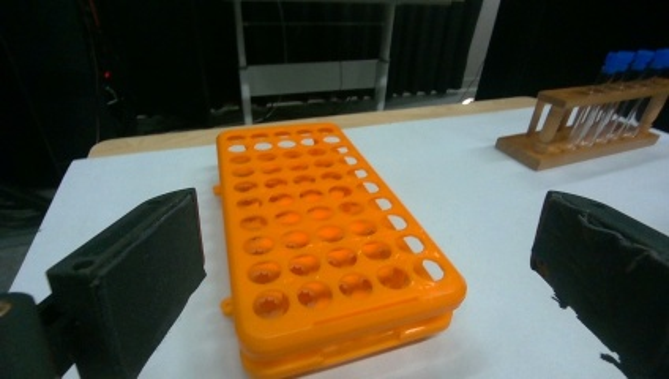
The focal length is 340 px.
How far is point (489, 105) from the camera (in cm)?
66.6
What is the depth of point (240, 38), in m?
1.543
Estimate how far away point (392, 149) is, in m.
0.439
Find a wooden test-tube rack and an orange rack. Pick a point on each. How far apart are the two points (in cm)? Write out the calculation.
Wooden test-tube rack: pixel (537, 147), depth ≈ 41.0 cm
Orange rack: pixel (349, 288), depth ≈ 19.0 cm
Offset in the image plane ≈ 25.8 cm
Depth offset = 41.0 - 19.0 = 22.0 cm
Total distance = sqrt(offset in the image plane^2 + depth offset^2) = sqrt(25.8^2 + 22.0^2) = 33.9 cm
